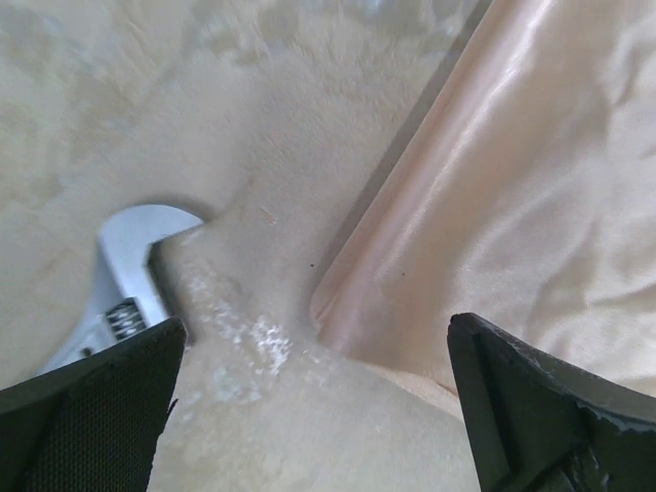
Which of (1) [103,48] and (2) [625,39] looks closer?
(2) [625,39]

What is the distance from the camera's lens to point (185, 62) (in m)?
0.195

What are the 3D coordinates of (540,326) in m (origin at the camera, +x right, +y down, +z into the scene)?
(0.094, 0.036, 0.190)

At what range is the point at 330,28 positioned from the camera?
0.186m

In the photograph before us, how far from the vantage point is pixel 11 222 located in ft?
0.697

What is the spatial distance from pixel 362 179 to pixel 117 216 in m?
0.106

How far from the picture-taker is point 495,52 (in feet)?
0.589

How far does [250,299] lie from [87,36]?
0.450 feet

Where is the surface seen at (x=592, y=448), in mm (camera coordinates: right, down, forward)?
(44, 34, 71)

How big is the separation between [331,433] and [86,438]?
133mm

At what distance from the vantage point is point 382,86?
0.186 metres

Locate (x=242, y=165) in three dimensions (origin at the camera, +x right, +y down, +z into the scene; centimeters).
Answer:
(-3.8, -3.6, 19.7)

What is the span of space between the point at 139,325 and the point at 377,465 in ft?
0.417

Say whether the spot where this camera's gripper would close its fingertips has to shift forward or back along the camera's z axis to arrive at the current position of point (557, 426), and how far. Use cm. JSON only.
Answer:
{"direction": "back", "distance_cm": 6.5}

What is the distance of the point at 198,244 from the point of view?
203 millimetres

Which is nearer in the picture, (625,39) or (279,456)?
(625,39)

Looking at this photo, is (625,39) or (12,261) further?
(12,261)

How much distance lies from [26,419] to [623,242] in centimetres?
20.9

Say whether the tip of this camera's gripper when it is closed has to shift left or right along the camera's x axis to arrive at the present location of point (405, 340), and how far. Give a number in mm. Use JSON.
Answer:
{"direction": "right", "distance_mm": 37}

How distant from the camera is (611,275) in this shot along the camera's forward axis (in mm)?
184

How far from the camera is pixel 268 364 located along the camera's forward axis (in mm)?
206

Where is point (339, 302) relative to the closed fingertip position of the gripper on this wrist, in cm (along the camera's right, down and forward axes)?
(0.7, -0.1, 5.1)

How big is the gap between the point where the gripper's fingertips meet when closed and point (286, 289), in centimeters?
5.6

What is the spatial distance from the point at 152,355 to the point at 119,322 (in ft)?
0.274

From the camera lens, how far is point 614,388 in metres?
0.086
